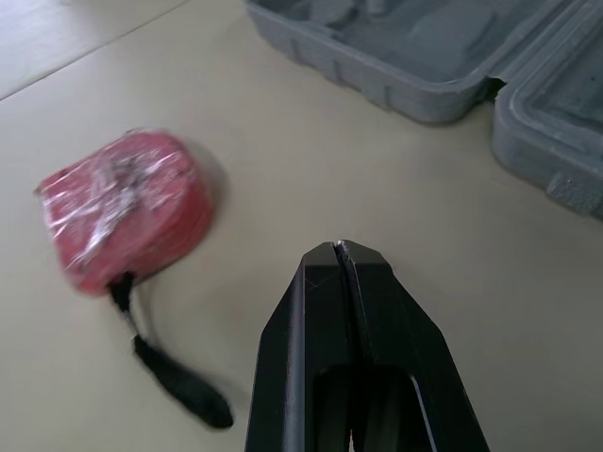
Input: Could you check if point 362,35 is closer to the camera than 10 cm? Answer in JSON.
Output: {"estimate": false}
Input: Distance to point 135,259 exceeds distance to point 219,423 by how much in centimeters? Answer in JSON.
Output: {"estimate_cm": 2.4}
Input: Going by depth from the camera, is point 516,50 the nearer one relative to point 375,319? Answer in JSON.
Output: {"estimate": false}
